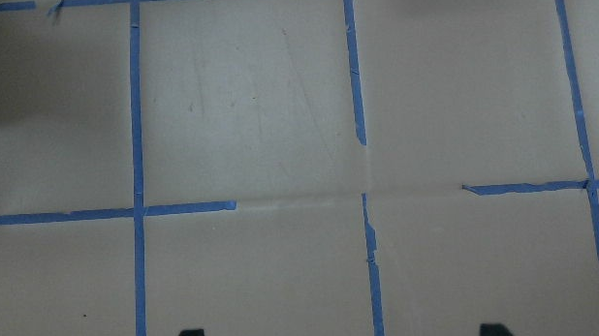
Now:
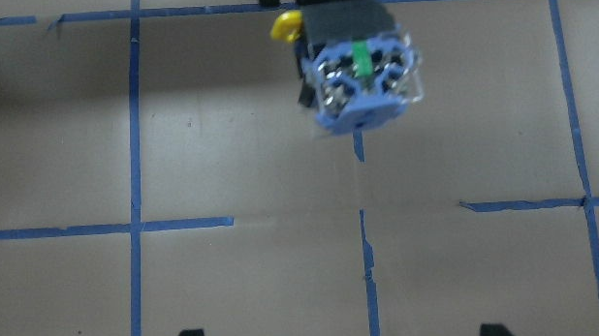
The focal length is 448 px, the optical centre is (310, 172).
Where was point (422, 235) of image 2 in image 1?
[424, 218]
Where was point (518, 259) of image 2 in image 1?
[520, 241]
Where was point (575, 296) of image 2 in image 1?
[577, 278]
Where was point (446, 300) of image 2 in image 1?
[448, 282]
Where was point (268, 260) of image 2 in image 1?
[271, 244]
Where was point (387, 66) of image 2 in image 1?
moved
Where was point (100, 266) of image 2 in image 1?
[104, 251]
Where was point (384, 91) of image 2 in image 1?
moved
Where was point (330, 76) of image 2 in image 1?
moved
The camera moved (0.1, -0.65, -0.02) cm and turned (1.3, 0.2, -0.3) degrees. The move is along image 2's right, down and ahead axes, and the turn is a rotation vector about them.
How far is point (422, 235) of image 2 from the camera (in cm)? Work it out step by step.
Same point in image 1: (424, 218)
Lens distortion: small
Without the rotation = (424, 218) rotated by (-1.3, -0.2, 0.3) degrees = (422, 229)
Shift in y = 229 - 235 = -6 px, too small to triangulate
Estimated depth ≈ 46.8 cm
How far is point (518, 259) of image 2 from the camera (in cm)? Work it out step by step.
Same point in image 1: (520, 241)
Lens distortion: small
Without the rotation = (520, 241) rotated by (-1.3, -0.2, 0.3) degrees = (518, 252)
Shift in y = 252 - 259 = -7 px, too small to triangulate
Estimated depth ≈ 46.5 cm
